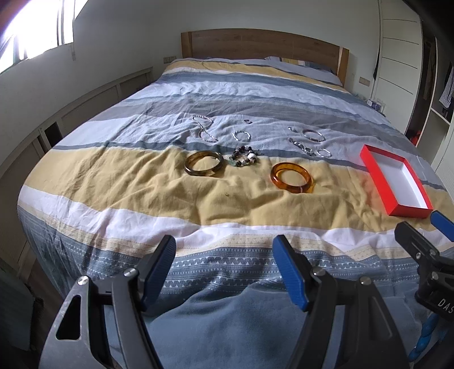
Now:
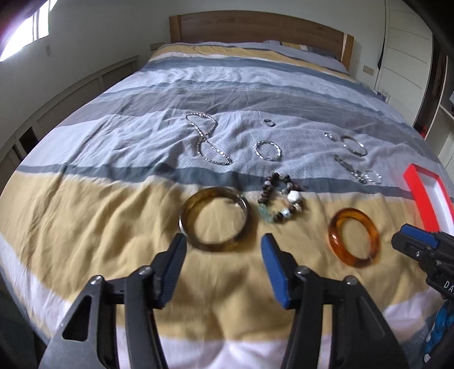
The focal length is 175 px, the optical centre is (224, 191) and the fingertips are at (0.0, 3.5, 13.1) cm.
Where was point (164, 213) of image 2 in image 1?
[176, 161]
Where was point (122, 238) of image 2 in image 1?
[150, 174]
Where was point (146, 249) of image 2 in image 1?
[164, 177]
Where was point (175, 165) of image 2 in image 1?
[184, 141]
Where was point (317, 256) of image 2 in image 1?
[258, 179]
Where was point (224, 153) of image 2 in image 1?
[214, 136]
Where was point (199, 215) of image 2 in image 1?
[195, 163]
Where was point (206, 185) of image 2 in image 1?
[201, 150]
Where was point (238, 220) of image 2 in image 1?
[215, 163]
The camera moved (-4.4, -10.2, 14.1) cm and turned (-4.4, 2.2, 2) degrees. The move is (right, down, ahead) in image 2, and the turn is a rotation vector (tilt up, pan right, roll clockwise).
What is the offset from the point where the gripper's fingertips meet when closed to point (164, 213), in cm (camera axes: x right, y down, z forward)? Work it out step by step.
Same point in image 1: (176, 161)
Lens distortion: small
With the camera's turn undone = (176, 161) rotated by (4.4, -2.2, -2) degrees = (167, 148)
Disparity in y = 148 - 213 = -65 px
Pixels from centre = 148 - 191 = -43 px
Depth = (focal length * move down - pixels from centre * move ahead) / disparity = (175 * (-10.2) - (-43) * 14.1) / (-65) = (-1785 - (-606.3)) / (-65) = -1178.7 / (-65) = 18.1 cm
Right of the camera ≈ -6.5 cm
Down from the camera ≈ 2.4 cm
Offset = (right, down, depth) - fingertips = (-6.5, 2.4, 18.1) - (0.0, 3.5, 13.1) = (-6.5, -1.1, 5.0) cm
Would the fingertips close on that exact spot? no
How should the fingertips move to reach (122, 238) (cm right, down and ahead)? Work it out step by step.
Same point in image 1: (150, 174)
Lens distortion: too large to triangulate
Depth by eye ≈ 16.1 cm
Right of the camera ≈ -11.1 cm
Down from the camera ≈ 5.1 cm
Offset = (right, down, depth) - fingertips = (-11.1, 5.1, 16.1) - (0.0, 3.5, 13.1) = (-11.1, 1.6, 3.0) cm
Would the fingertips close on that exact spot? no
